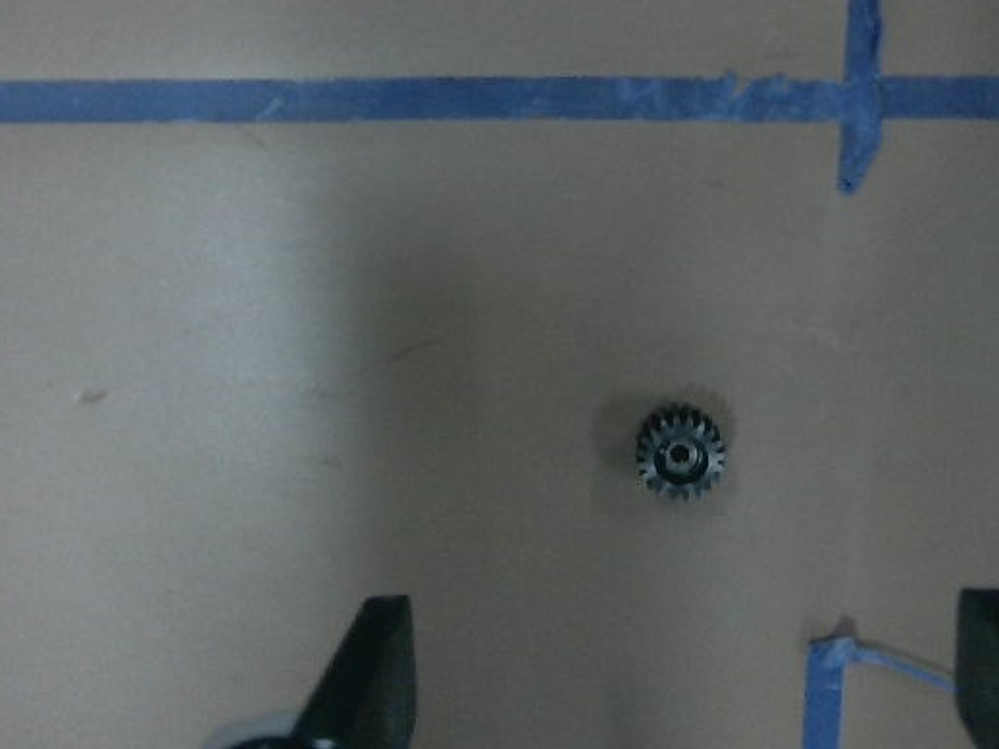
What's the fingertip-to-target distance if the target is the gear? Reply in plain English. Measured from the fingertips, the gear is 2.5 in away.
